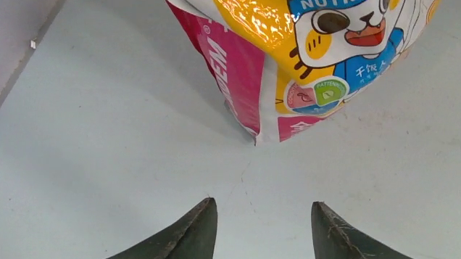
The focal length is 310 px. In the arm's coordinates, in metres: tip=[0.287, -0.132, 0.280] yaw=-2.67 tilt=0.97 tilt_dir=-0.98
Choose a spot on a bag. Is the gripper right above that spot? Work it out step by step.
Bag: at (296, 50)
Where the gripper would land: (298, 198)
Error right in the picture: about 0.014 m
Error up in the picture: about 0.101 m
Picture right, in the arm's axes = (cos(yaw), sin(yaw)) = (cos(-2.67), sin(-2.67)) = (-0.891, -0.454)
Picture up, in the arm's axes = (-sin(yaw), cos(yaw)) = (0.454, -0.891)
Move = error right * picture right + error up * picture up = 0.014 * (-0.891, -0.454) + 0.101 * (0.454, -0.891) = (0.033, -0.096) m
Goal = tip + move = (0.287, -0.132) + (0.033, -0.096) = (0.320, -0.228) m
Length of the move = sqrt(0.033^2 + (-0.096)^2) = 0.102 m
Lined up (within 0.02 m)? 0.102 >= 0.02, so no
